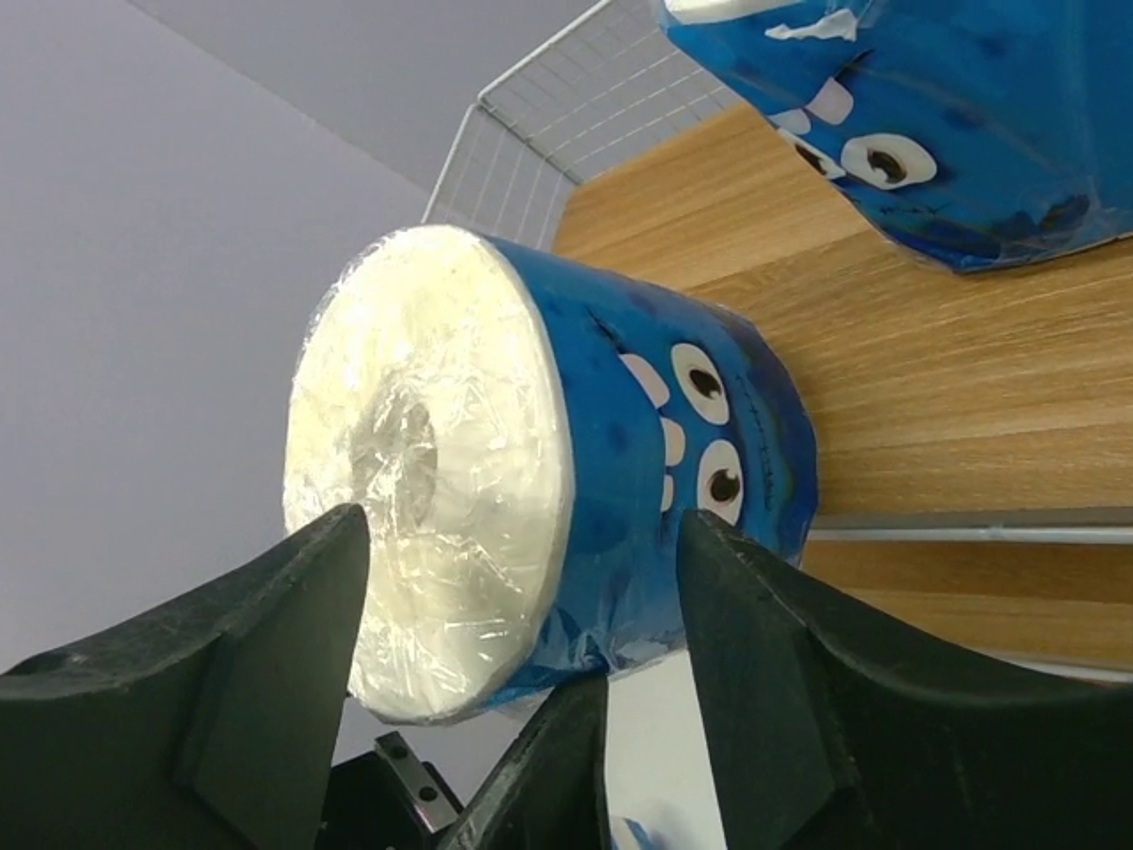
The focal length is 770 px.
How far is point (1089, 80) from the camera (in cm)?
14.1
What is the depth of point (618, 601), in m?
0.151
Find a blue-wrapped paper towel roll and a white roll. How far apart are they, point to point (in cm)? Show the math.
Blue-wrapped paper towel roll: at (539, 406), depth ≈ 13.6 cm
White roll: at (429, 417), depth ≈ 15.1 cm
Difference in the image plane ≈ 2.1 cm
Depth difference = 15.1 - 13.6 = 1.5 cm
Straight-line distance = √(difference in the image plane² + depth difference²) = √(2.1² + 1.5²) = 2.6 cm
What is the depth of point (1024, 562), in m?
0.314
